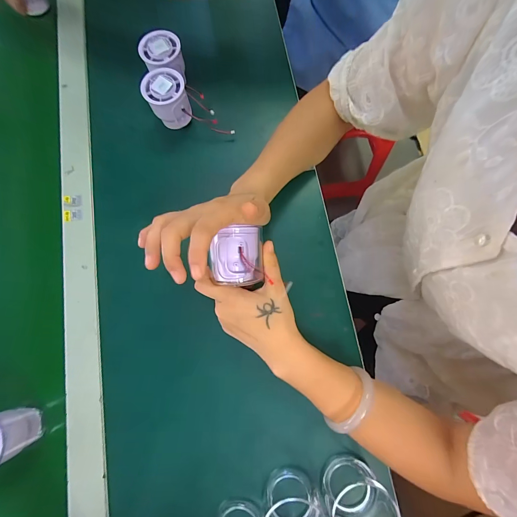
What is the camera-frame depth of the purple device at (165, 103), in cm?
37.6
